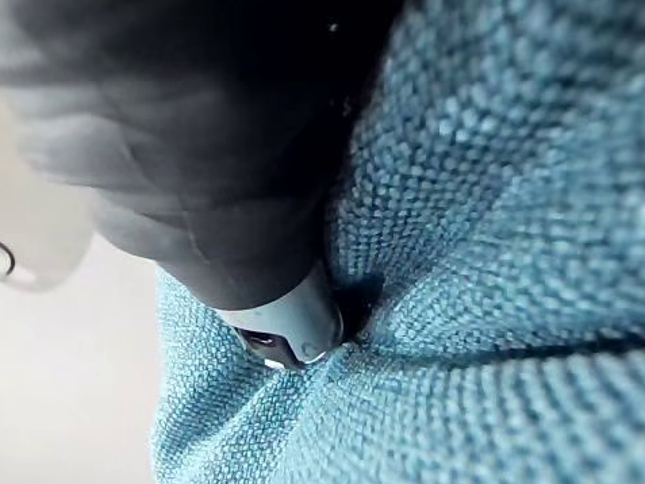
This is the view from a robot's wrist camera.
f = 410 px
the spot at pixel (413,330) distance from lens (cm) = 7.3
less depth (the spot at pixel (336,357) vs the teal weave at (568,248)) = teal weave at (568,248)
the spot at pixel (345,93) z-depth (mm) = 65
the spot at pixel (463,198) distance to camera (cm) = 6.0
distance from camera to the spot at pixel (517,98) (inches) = 1.8
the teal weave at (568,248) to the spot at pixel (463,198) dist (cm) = 1.7
